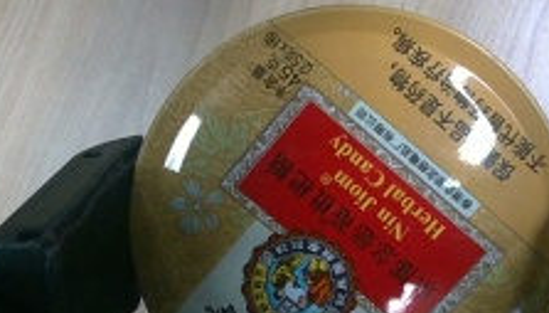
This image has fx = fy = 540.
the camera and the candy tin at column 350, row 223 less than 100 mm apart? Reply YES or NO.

YES.

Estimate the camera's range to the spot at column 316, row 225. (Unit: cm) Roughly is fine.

8 cm.

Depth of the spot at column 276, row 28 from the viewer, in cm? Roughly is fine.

8 cm.

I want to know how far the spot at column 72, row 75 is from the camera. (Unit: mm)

200 mm.

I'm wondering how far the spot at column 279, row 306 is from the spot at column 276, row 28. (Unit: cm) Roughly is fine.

4 cm.

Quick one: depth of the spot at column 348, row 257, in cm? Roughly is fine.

8 cm.

